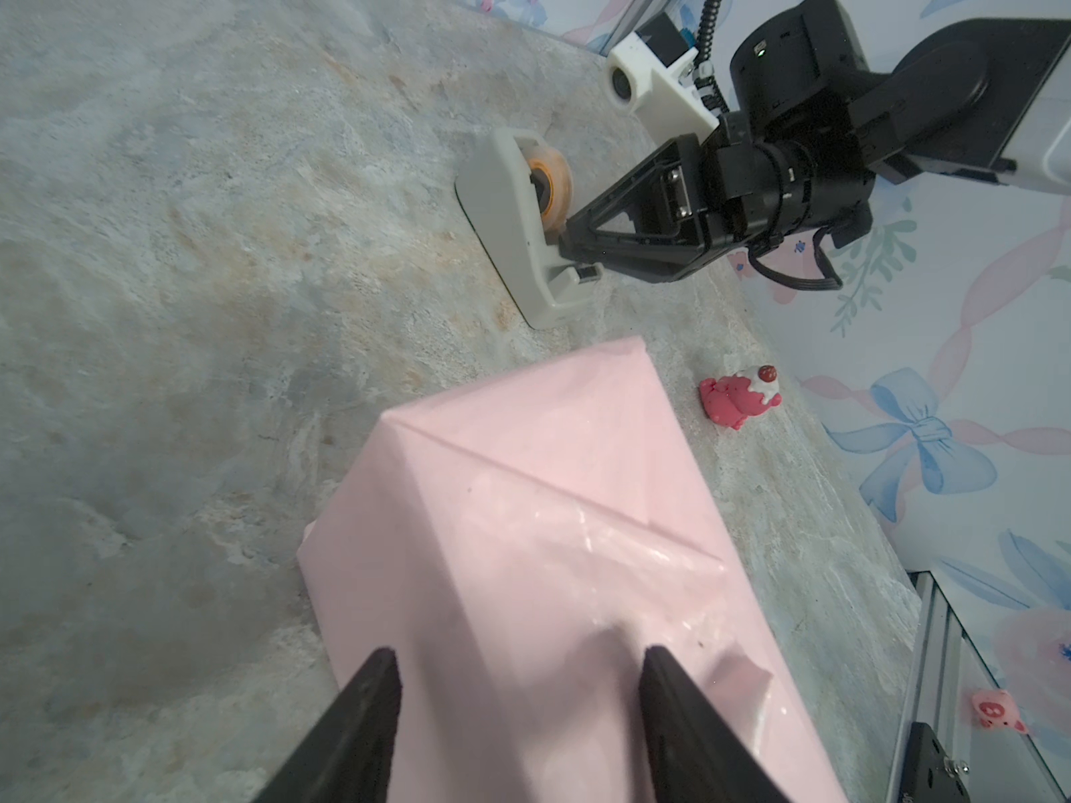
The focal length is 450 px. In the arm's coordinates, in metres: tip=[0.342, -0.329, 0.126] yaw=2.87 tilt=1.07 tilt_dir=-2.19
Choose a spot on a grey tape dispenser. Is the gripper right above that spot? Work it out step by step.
Grey tape dispenser: pixel (511, 209)
Where the gripper would land: (525, 662)
Gap right in the picture ≈ 0.038 m, ignoring height (the point only appears left of the landing spot because of the viewpoint)
Gap up in the picture ≈ 0.237 m
Picture right, in the arm's axes = (cos(yaw), sin(yaw)) = (cos(2.87), sin(2.87)) = (-0.963, 0.268)
Picture up, in the arm's axes = (-sin(yaw), cos(yaw)) = (-0.268, -0.963)
Move = gap right × picture right + gap up × picture up = 0.038 × (-0.963, 0.268) + 0.237 × (-0.268, -0.963) = (-0.100, -0.218) m
Target = tip + move = (0.342, -0.329) + (-0.100, -0.218) = (0.242, -0.547) m
Distance to move = √((-0.100)² + (-0.218)²) = 0.240 m
Lined up (within 0.02 m)? 0.240 ≥ 0.02, so no
